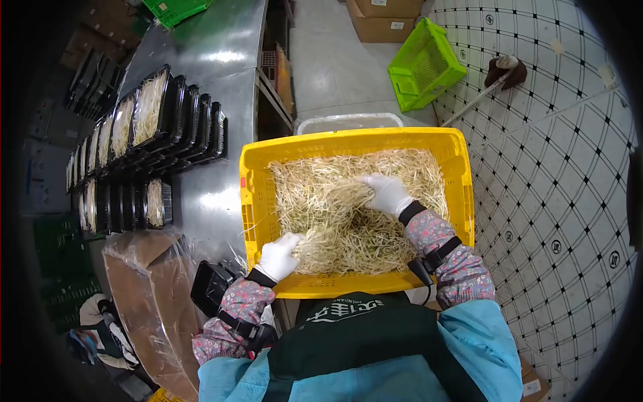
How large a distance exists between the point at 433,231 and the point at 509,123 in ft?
2.463

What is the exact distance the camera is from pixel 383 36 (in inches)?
47.71

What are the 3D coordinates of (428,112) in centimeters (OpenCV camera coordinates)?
(73.5, -64.3, 130.7)

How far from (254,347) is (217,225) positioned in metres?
0.381

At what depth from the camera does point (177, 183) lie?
58.6 centimetres

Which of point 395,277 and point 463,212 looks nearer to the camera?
point 463,212

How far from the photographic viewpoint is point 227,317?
0.327 m

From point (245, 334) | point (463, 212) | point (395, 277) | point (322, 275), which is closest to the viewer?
point (245, 334)

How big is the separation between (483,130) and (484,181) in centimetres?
28.5

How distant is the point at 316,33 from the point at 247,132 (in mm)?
1511

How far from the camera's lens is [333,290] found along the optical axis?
0.482 meters

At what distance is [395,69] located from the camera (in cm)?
132.2

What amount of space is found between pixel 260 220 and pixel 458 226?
0.522 metres

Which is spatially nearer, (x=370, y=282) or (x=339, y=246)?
(x=370, y=282)

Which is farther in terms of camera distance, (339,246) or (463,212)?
(339,246)

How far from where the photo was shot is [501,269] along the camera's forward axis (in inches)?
31.25

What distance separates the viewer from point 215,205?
0.570 metres

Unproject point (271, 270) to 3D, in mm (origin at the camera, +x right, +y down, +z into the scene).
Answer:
(-125, 155, 413)

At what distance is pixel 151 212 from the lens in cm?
52.5

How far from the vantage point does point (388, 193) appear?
1.465 ft

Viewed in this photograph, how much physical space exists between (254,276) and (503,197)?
1.117 metres

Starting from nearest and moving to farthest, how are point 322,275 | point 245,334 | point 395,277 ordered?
point 245,334
point 395,277
point 322,275

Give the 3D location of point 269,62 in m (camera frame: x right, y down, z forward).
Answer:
(-0.344, -0.778, 0.951)
